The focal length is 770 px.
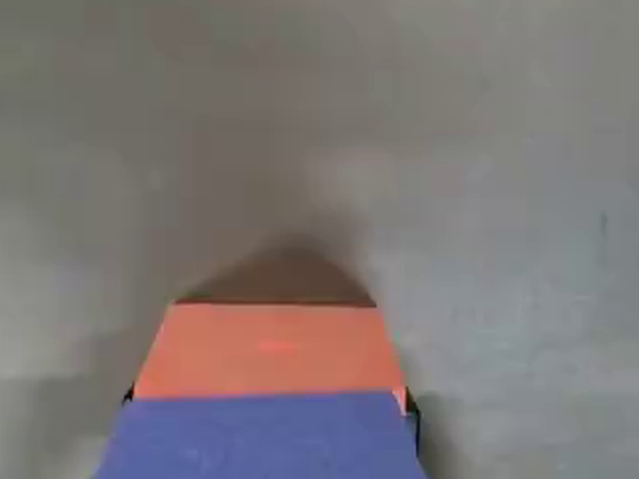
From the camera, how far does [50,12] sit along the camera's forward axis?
209 mm

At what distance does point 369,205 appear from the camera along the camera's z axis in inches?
8.78

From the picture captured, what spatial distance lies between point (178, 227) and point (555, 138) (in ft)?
0.368

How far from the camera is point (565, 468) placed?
0.804 feet

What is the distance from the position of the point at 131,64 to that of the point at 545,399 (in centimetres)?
16.0

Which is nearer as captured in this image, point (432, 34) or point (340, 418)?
point (340, 418)

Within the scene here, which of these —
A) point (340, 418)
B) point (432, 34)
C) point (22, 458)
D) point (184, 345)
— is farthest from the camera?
point (22, 458)

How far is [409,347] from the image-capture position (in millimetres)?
234

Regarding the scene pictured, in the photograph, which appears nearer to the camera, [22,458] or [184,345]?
[184,345]

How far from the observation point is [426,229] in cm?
22.5

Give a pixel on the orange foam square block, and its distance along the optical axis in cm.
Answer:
[267,347], 19.0 cm

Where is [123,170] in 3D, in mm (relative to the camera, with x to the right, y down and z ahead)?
(-56, -19, 219)

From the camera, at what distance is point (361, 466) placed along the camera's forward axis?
135 millimetres

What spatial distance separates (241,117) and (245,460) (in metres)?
0.109

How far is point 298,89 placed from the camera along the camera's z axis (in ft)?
0.705

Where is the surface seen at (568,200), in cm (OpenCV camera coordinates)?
(7.4, -1.2, 22.4)

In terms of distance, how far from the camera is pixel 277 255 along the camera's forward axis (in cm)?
22.6

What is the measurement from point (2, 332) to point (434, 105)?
14.4cm
